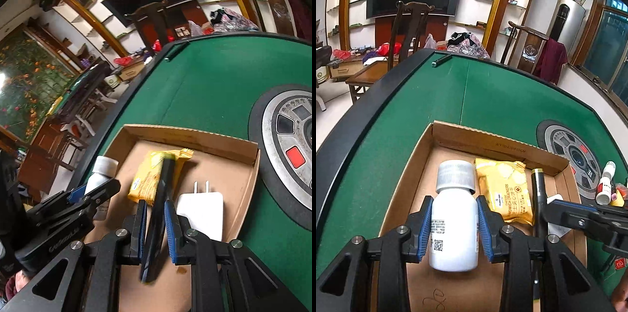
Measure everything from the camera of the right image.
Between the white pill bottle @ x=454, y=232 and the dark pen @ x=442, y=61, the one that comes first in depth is the white pill bottle.
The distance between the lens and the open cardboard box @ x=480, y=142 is 0.187 meters.
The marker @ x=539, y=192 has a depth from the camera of 0.147 meters.
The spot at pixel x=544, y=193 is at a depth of 0.146 meters.
